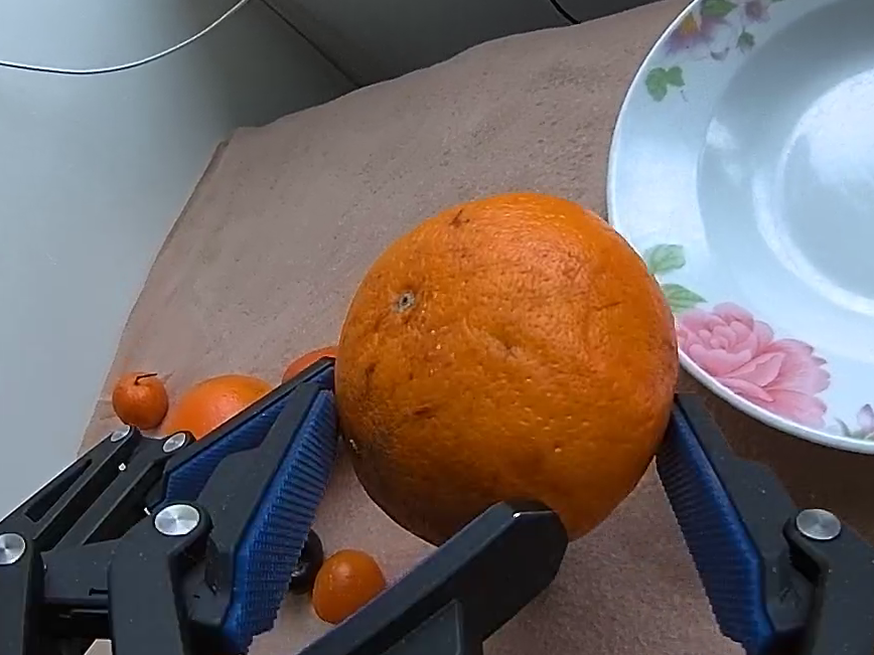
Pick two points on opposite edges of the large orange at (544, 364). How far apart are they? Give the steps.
True span ≈ 6.2 cm
Endpoints: (336, 375), (677, 358)
Span in the image = √((677 − 336)² + (375 − 358)²) = 341 px
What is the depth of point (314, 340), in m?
0.28
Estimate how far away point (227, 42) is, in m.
0.50
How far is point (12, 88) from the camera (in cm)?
34.2
